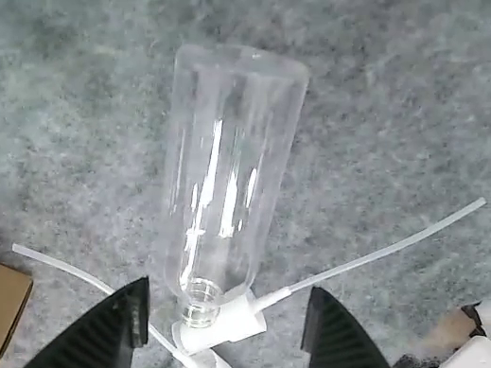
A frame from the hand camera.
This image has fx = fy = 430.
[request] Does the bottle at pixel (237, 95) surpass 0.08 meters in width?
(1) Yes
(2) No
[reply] (2)
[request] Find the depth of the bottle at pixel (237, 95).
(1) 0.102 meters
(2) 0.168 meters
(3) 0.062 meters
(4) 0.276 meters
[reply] (2)
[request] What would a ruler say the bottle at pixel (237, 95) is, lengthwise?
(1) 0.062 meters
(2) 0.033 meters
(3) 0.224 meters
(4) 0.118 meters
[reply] (4)
